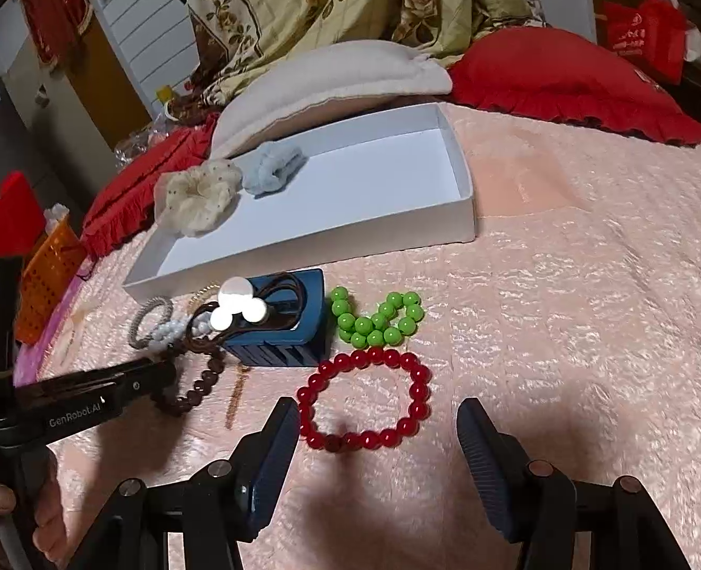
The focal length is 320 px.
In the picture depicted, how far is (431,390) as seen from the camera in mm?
146

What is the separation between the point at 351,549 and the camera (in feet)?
0.347

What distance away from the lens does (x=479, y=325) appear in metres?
0.160

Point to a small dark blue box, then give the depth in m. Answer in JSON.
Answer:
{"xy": [299, 350], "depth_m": 0.167}

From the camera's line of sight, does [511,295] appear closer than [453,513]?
No

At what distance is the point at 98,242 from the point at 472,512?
2.221 feet

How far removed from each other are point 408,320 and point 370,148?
242 millimetres

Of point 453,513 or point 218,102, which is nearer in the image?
point 453,513

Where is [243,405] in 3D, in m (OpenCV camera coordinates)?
(-0.064, 0.070, 0.176)

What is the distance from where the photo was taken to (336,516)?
0.389ft

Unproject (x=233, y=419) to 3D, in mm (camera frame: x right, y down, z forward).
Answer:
(-71, 77, 171)

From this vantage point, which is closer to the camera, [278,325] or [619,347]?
[619,347]

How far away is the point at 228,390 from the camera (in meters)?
0.187

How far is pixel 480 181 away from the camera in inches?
9.31

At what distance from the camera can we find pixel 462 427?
0.103 meters

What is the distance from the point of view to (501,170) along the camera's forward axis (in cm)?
23.7

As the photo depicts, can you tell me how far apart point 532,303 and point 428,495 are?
113mm

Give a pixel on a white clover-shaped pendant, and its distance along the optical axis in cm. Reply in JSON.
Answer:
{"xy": [238, 309], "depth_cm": 18.5}

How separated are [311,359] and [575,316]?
0.145 metres

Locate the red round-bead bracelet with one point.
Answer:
[364,401]

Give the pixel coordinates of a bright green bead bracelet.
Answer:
(377, 320)
